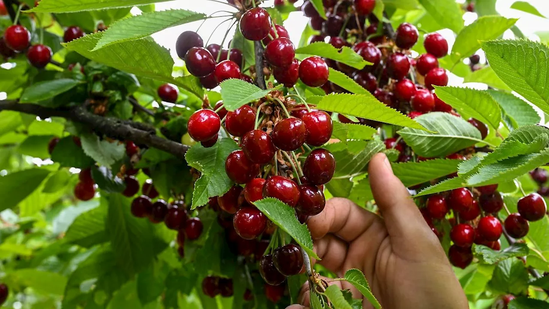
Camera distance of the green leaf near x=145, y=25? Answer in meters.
0.379 m
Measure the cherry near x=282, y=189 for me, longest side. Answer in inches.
0.8 in
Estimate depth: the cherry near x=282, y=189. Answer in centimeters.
36.8 cm
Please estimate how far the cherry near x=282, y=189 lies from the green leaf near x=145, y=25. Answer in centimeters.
12.6 cm
